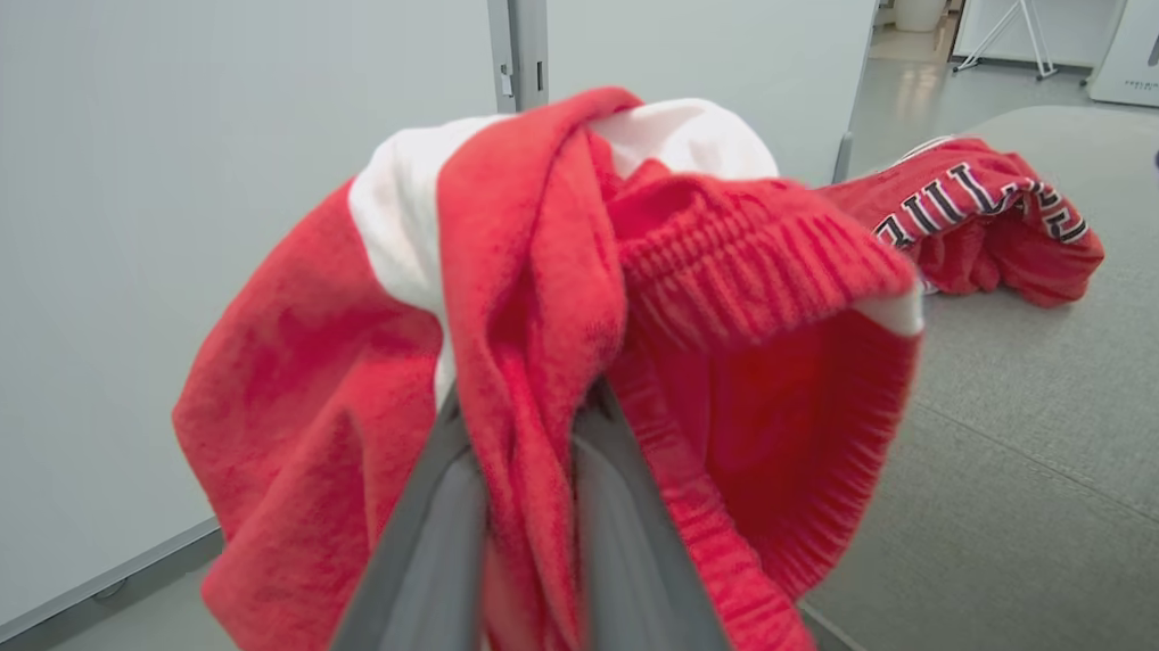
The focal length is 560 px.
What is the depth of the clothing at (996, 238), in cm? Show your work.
True size ≈ 15.2 cm
Endpoints: (902, 161), (1071, 300)
Apparent size = √((1071 − 902)² + (300 − 161)²) = 219 px
Distance from the camera = focal length × true size / apparent size = 560 × 15.2 / 219 = 38.9 cm
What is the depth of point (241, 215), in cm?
53.3
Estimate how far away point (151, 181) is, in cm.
47.6
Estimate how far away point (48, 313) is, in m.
0.461
